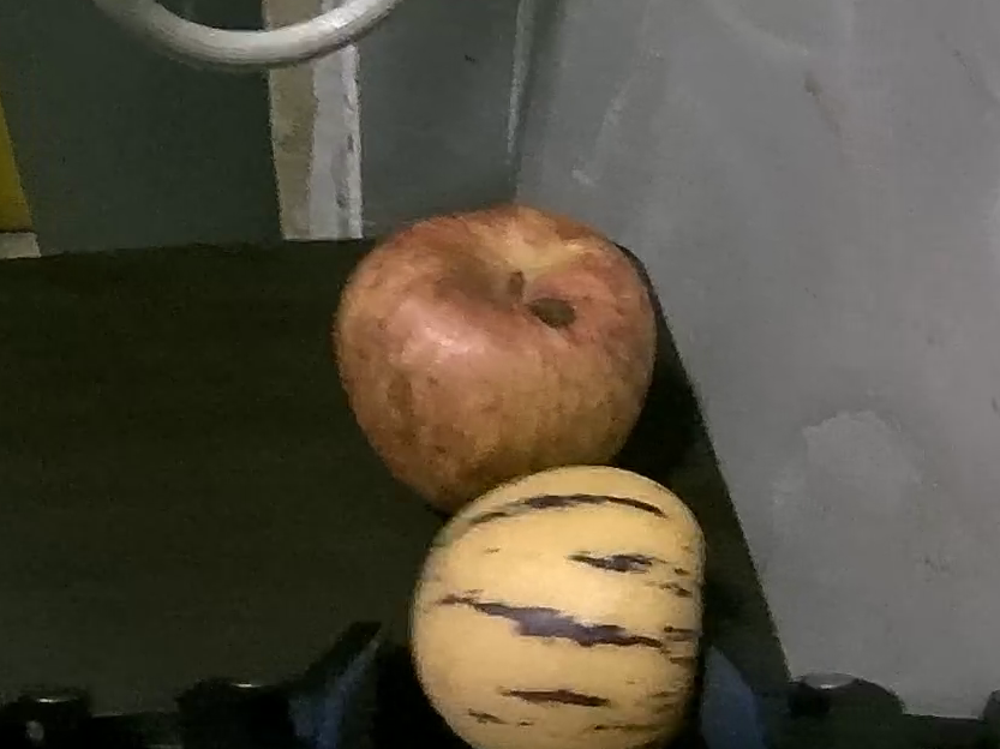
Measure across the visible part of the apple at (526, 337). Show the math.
Physical span ≈ 6.4 cm
Opposite edges: (347, 394), (649, 299)
Apparent span = √((649 - 347)² + (394 - 299)²) = 317 px
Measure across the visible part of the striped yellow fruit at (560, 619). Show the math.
Physical span ≈ 4.7 cm
Opposite edges: (413, 613), (700, 626)
Apparent span = √((700 - 413)² + (626 - 613)²) = 287 px
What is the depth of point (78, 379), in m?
0.213
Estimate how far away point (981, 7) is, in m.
0.107
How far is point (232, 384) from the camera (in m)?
0.217
